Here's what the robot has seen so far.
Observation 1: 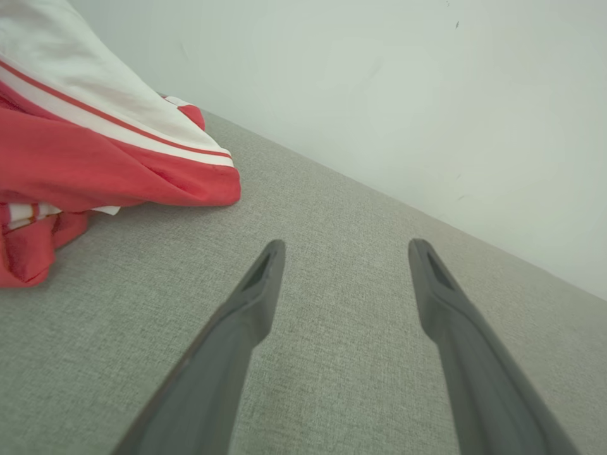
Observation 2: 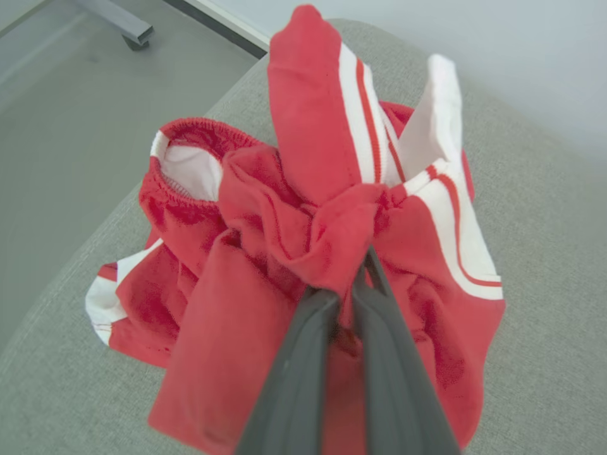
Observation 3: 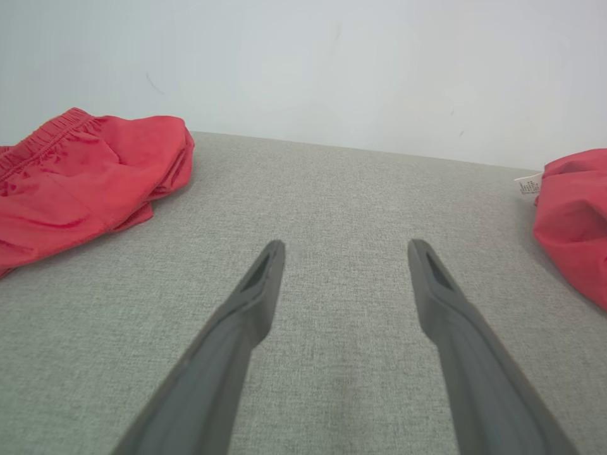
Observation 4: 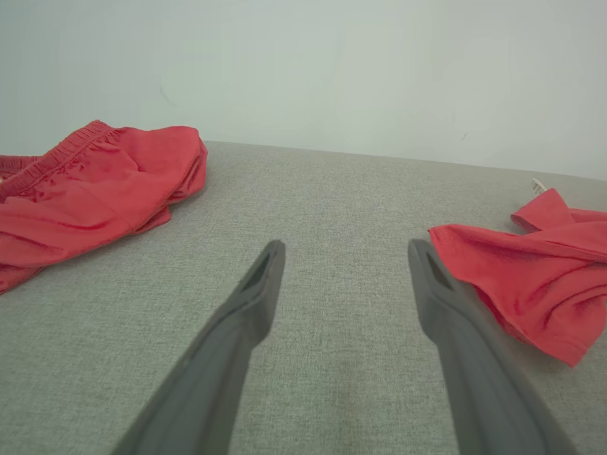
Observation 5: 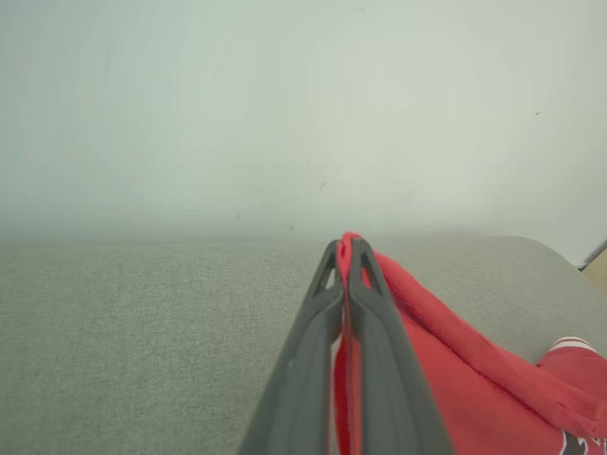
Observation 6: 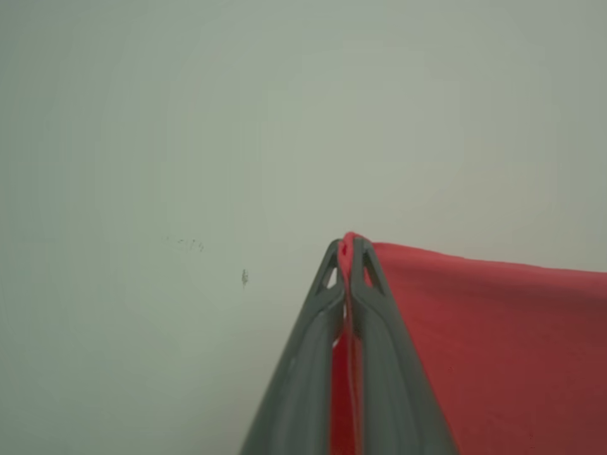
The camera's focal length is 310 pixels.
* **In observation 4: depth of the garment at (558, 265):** 20 centimeters.
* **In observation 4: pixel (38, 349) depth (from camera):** 19 centimeters.
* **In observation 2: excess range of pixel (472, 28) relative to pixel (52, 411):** 15 centimeters.
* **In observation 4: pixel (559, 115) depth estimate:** 54 centimeters.
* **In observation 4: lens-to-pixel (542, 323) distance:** 18 centimeters.
